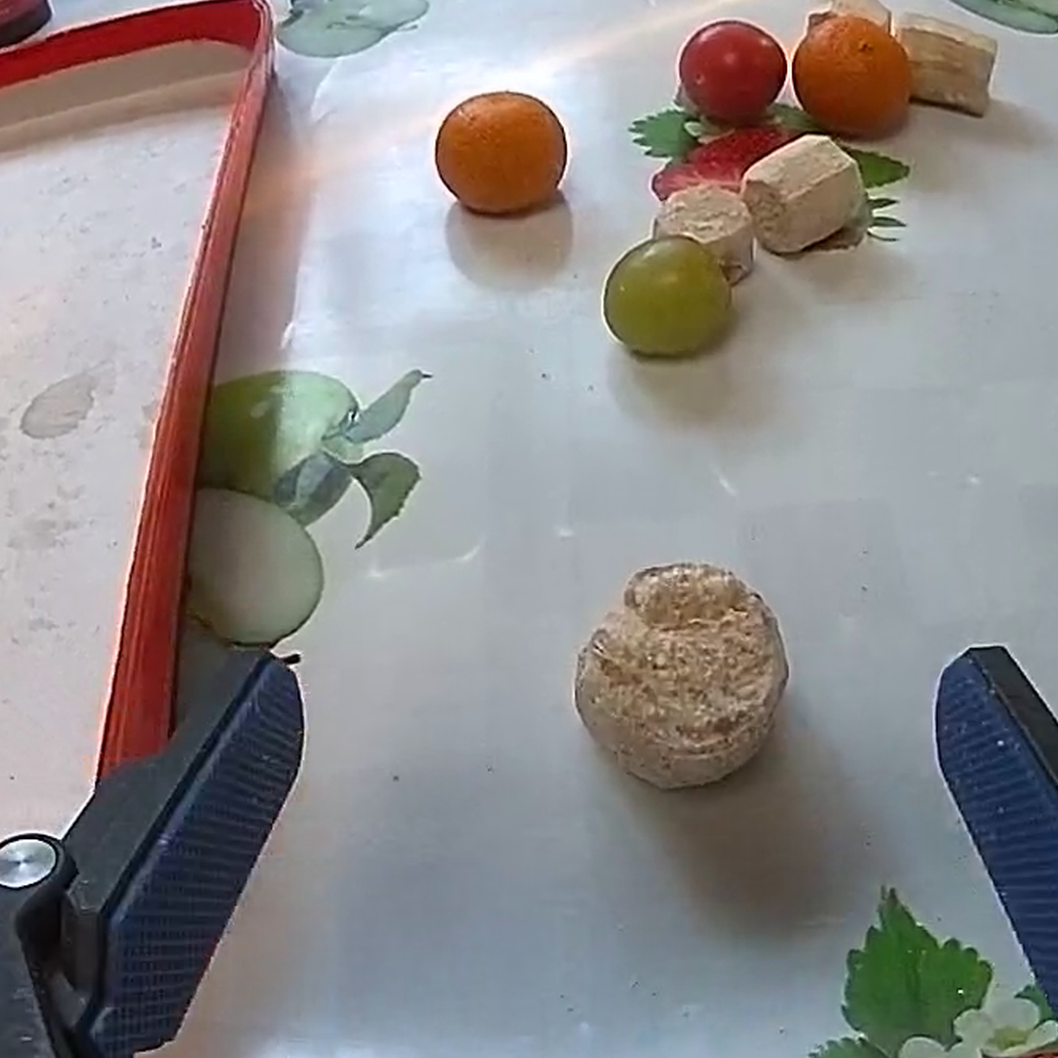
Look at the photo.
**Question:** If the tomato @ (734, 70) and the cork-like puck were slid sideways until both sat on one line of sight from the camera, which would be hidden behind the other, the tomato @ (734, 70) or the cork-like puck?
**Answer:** the tomato

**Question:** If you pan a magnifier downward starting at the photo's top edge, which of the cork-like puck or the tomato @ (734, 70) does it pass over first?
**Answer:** the tomato

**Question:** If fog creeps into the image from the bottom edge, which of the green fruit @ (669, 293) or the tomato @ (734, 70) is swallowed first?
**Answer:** the green fruit

